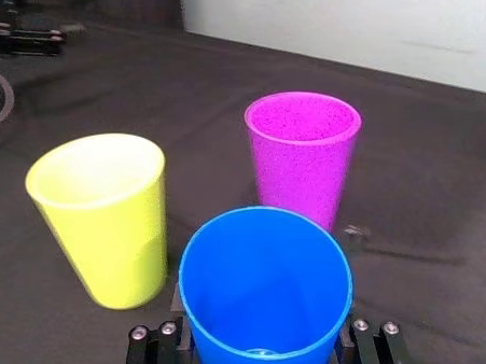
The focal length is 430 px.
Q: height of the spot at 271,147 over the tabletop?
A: Approximately 3.0 inches.
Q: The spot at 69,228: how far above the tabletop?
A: Approximately 2.7 inches.
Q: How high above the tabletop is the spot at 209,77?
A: Approximately 0.0 inches.
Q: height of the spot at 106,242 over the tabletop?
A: Approximately 2.3 inches.
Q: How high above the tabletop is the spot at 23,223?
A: Approximately 0.0 inches.
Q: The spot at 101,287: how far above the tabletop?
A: Approximately 0.8 inches.
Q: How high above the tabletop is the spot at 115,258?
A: Approximately 1.8 inches.
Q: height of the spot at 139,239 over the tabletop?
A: Approximately 2.1 inches.
